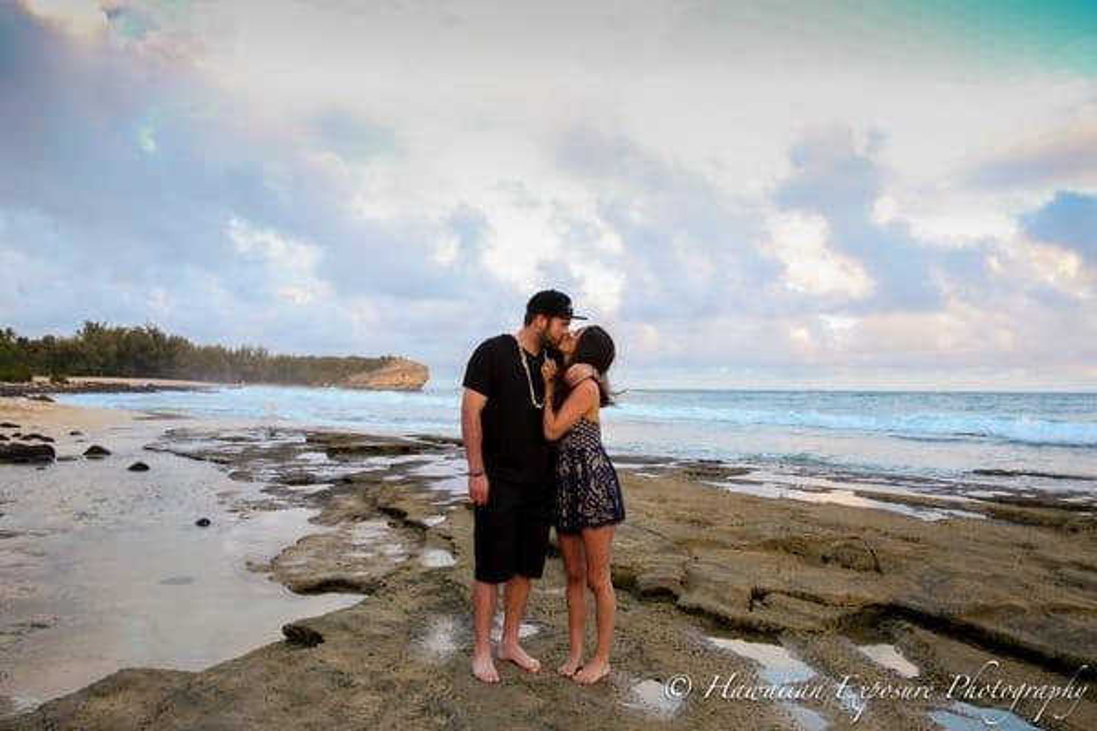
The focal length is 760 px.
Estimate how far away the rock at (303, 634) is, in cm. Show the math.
Edges: (281, 629), (324, 640)
Physical size ≈ 27.1 cm
Size in the image = √((324 − 281)² + (640 − 629)²) = 44 px
Distance from the camera = focal length × physical size ÷ size in the image = 760 × 27.1 ÷ 44 = 468.1 cm
